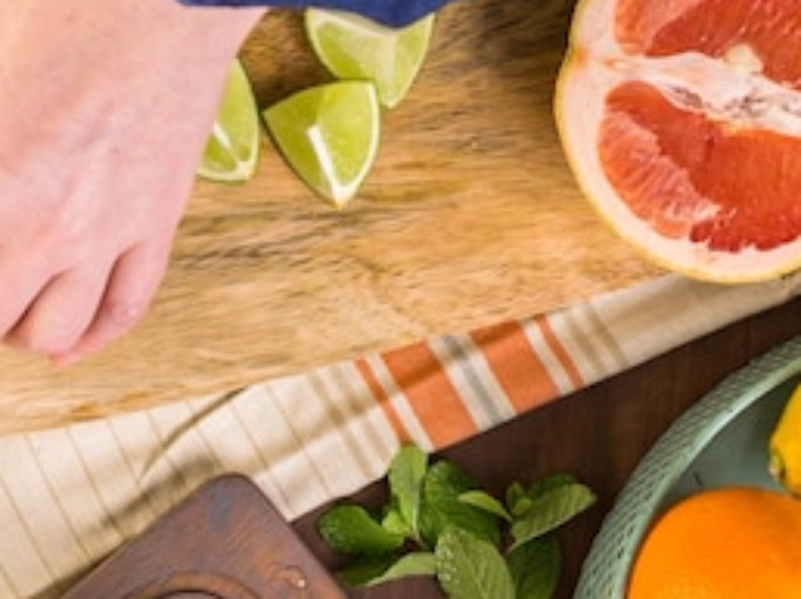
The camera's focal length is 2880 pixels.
Input: Depth reading at the mint sprig at pixel <464, 544> (m)?
Output: 0.935 metres
Input: Depth reading at the striped kitchen towel at pixel <293, 439> (m)?
Output: 0.959 metres
Input: Depth reading at the grapefruit half at pixel <731, 94> (m)?
Output: 0.905 metres
Input: Depth reading at the spot at <402, 252> (m)?
Output: 0.923 metres
Input: Depth reading at the spot at <454, 197> (m)?
Output: 0.925 metres
Input: Depth reading at the spot at <51, 405> (m)?
Output: 0.920 metres
Input: From this vantage point, how far off is the spot at <547, 398> (m)?
Output: 0.959 metres
